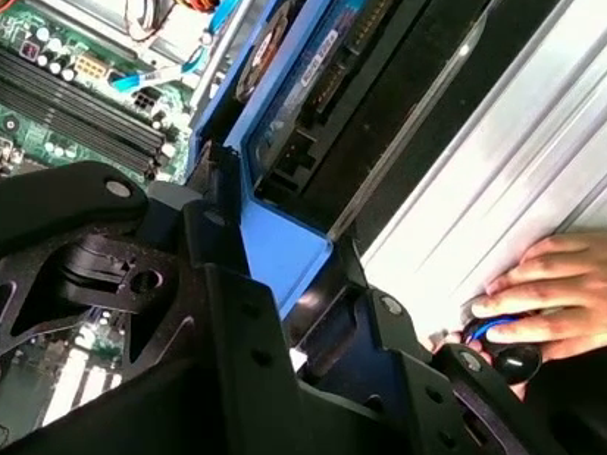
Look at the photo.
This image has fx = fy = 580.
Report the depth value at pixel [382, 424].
That's 0.092 m.

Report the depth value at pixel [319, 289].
That's 0.139 m.

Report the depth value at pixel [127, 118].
That's 0.390 m.

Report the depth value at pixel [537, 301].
That's 0.466 m.

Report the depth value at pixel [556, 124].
That's 0.446 m.

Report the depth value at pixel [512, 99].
That's 0.435 m.

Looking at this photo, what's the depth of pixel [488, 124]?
Approximately 0.442 m.

